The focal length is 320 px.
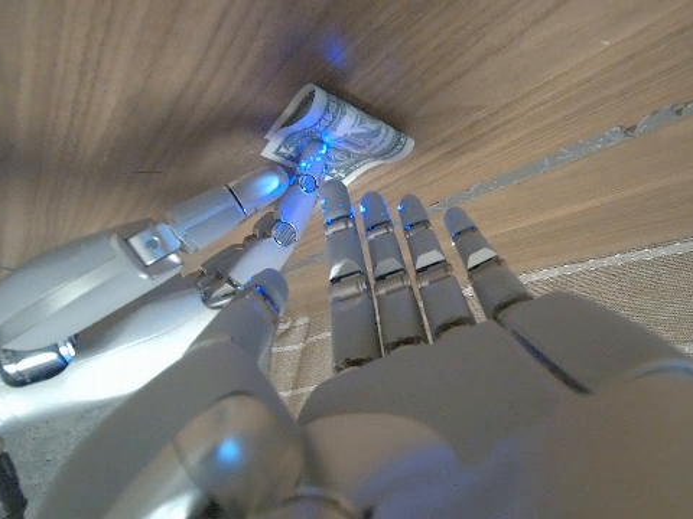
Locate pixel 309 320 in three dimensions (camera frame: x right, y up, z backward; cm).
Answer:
(-8.5, -14.0, -81.4)

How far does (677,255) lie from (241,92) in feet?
1.54

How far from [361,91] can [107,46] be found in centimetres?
11.3

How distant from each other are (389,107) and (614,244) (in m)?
0.34

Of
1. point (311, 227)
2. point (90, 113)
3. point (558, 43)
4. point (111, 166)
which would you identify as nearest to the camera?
point (558, 43)

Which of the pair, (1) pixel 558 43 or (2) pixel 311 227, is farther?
(2) pixel 311 227

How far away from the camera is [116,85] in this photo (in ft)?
0.59

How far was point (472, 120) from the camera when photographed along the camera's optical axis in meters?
0.18

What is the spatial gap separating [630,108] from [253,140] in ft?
0.73

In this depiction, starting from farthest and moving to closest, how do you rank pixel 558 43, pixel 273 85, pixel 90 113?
pixel 90 113 → pixel 273 85 → pixel 558 43

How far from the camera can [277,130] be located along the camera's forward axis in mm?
192

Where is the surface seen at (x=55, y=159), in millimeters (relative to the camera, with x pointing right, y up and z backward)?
(-193, 62, -245)

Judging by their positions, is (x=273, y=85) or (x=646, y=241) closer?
(x=273, y=85)

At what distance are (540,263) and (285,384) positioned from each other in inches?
25.53

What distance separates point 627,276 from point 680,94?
0.937 feet

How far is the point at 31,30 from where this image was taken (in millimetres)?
156

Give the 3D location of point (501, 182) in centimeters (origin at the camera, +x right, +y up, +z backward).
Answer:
(12.2, 5.6, -24.2)

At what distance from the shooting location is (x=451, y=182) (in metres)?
0.24

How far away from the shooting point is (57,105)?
7.74 inches

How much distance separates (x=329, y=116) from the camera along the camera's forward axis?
169mm

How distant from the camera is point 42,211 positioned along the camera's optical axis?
32.1 centimetres

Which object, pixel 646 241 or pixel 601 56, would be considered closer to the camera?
pixel 601 56

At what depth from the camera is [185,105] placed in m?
0.19
